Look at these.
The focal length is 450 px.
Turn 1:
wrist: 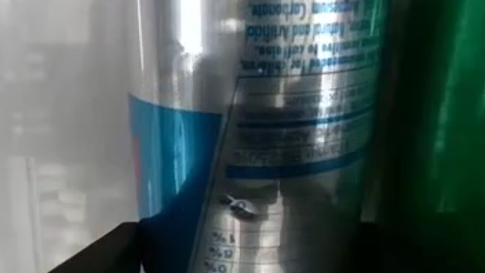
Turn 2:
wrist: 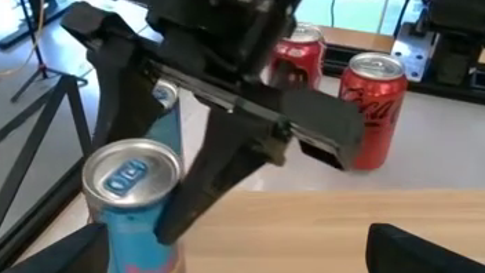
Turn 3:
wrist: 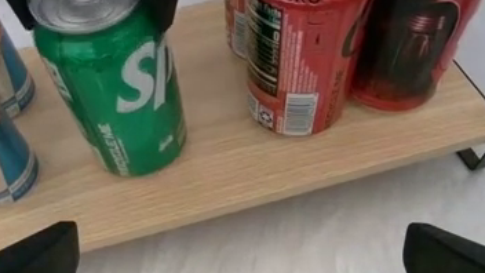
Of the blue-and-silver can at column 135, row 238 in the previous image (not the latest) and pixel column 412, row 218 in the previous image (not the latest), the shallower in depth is the blue-and-silver can at column 135, row 238 in the previous image (not the latest).
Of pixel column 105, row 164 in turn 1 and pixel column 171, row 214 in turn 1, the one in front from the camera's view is pixel column 171, row 214 in turn 1.
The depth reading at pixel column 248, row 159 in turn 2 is 0.228 m.
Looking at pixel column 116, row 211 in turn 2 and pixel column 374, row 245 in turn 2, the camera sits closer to pixel column 374, row 245 in turn 2.
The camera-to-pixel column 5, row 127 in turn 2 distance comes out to 1.957 m.
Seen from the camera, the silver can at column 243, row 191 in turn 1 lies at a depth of 0.081 m.
